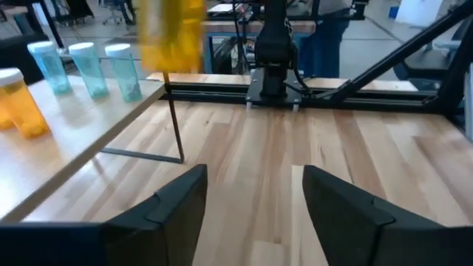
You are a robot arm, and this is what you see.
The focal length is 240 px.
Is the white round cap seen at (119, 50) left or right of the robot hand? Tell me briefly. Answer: Easy: left.
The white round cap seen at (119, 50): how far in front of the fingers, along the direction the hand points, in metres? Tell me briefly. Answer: That'd be 0.184 meters.
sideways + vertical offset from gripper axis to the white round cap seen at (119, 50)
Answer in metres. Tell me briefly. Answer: Go 0.143 meters to the left and 0.053 meters up.
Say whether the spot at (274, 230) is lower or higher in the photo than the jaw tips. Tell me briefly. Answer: The spot at (274, 230) is lower in the photo.
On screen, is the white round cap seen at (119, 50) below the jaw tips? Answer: No.
